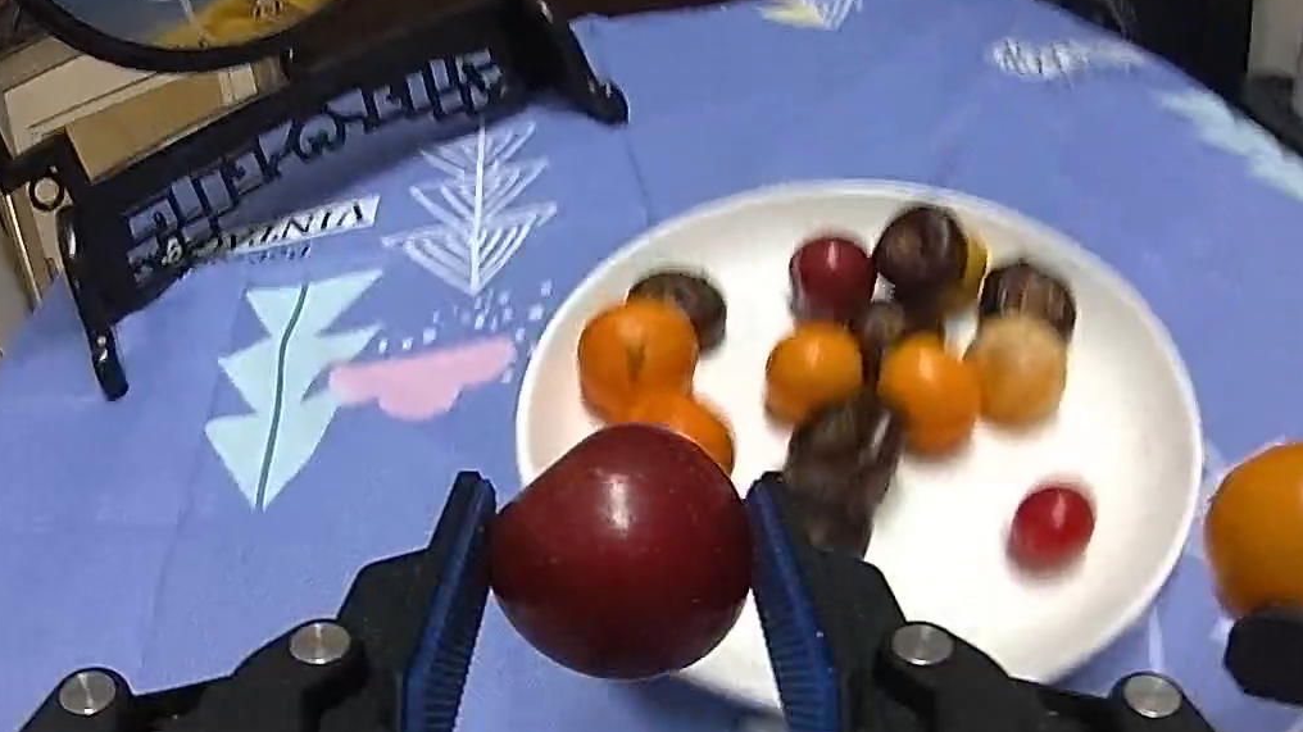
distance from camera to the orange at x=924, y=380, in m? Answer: 0.260 metres
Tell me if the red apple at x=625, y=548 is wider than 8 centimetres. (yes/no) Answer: No
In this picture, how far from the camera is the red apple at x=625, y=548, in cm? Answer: 10.3 centimetres
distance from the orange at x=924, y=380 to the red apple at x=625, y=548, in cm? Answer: 18.9 centimetres
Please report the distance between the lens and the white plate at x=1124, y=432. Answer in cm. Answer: 25.5 centimetres
